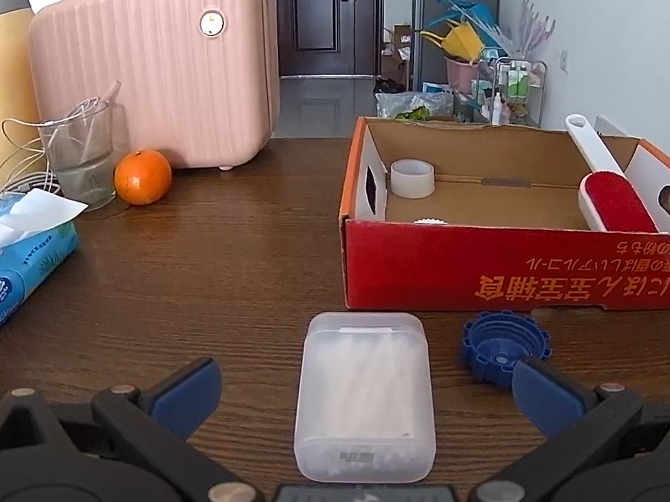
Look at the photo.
(1) Which way, right or left, should you tell someone standing in front of the camera and facing it to turn so the blue cap at [501, 339] is straight ahead?
Solution: left
(2) For a grab at the centre of this view, which way would the grab be too far relative to the red carton at [515, 245], right or left?
Solution: left
(3) Cutting away the image from the top down, is the tape roll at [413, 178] gone before the blue cap at [501, 339]?
Solution: yes
(4) Does the right half of the photo contain less or more of the red carton at [515, 245] than the left half?
Solution: more
(5) Dragging both straight at the camera, does the tape roll reach it after the blue cap at [501, 339]?
Solution: yes
